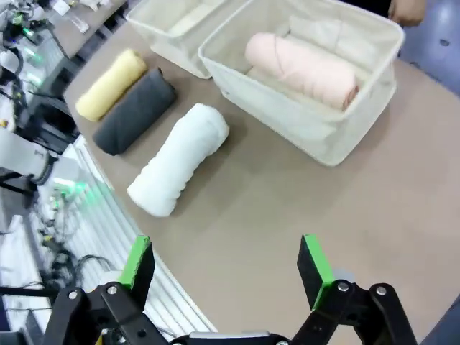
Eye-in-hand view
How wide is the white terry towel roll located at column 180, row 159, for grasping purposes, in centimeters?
The white terry towel roll located at column 180, row 159: about 6.9 centimeters.
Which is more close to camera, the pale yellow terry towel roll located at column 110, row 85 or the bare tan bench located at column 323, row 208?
It looks like the bare tan bench is nearer.
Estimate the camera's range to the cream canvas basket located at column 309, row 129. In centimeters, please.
That's 32.4 centimeters.
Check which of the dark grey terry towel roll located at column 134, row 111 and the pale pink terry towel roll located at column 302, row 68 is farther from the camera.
It would be the dark grey terry towel roll.
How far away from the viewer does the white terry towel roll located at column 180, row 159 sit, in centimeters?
Around 42.2 centimeters.
